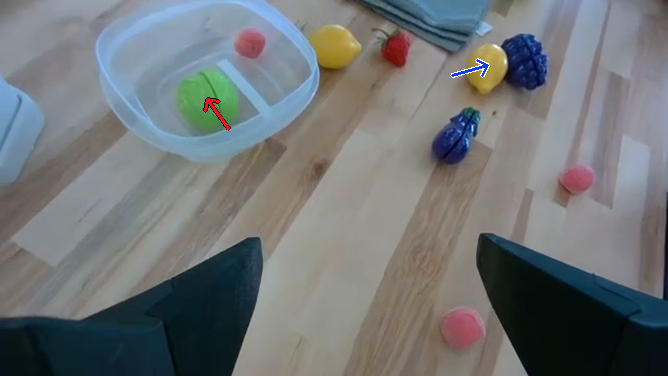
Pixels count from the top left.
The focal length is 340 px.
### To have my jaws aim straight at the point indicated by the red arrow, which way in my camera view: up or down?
up

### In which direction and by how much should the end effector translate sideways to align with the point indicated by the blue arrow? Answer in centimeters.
right: 15.2

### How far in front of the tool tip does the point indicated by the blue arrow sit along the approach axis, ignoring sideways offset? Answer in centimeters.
29.2

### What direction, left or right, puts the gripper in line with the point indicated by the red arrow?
left

